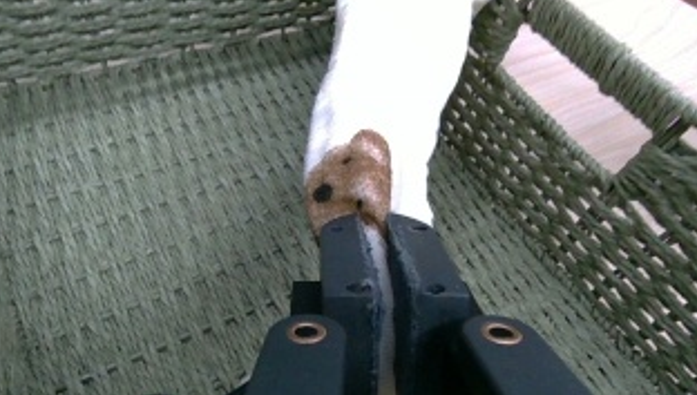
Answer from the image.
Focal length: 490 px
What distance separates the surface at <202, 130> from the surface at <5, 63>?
Roughly 11.6 cm.

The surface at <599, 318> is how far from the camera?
25.2 cm, roughly.

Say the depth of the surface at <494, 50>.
About 25.4 cm.

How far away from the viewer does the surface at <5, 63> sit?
Roughly 27.4 cm.

